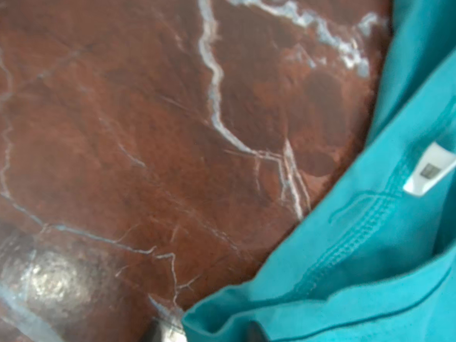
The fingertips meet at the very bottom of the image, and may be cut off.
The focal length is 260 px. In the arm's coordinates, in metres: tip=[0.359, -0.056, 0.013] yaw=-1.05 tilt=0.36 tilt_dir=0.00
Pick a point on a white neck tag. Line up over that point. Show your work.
White neck tag: pixel (438, 161)
Where the gripper would land: (201, 338)
Offset right in the image: about 0.087 m
Offset up in the image: about 0.061 m
Image right, in the arm's axes = (cos(yaw), sin(yaw)) = (cos(-1.05), sin(-1.05)) = (0.498, -0.867)
Image up, in the arm's axes = (-sin(yaw), cos(yaw)) = (0.867, 0.498)
Move = offset right * image right + offset up * image up = 0.087 * (0.498, -0.867) + 0.061 * (0.867, 0.498) = (0.096, -0.045) m
Target = tip + move = (0.359, -0.056) + (0.096, -0.045) = (0.455, -0.101) m
Distance to move = sqrt(0.096^2 + (-0.045)^2) = 0.106 m
Lined up before moving (within 0.02 m)? 0.106 >= 0.02, so no
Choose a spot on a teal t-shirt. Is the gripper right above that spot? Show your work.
Teal t-shirt: pixel (410, 300)
Where the gripper would land: (201, 338)
Offset right in the image: about 0.082 m
Offset up in the image: about 0.009 m
Image right, in the arm's axes = (cos(yaw), sin(yaw)) = (cos(-1.05), sin(-1.05)) = (0.498, -0.867)
Image up, in the arm's axes = (-sin(yaw), cos(yaw)) = (0.867, 0.498)
Move = offset right * image right + offset up * image up = 0.082 * (0.498, -0.867) + 0.009 * (0.867, 0.498) = (0.049, -0.067) m
Target = tip + move = (0.359, -0.056) + (0.049, -0.067) = (0.408, -0.123) m
Distance to move = sqrt(0.049^2 + (-0.067)^2) = 0.083 m
Lined up (within 0.02 m)? 0.083 >= 0.02, so no
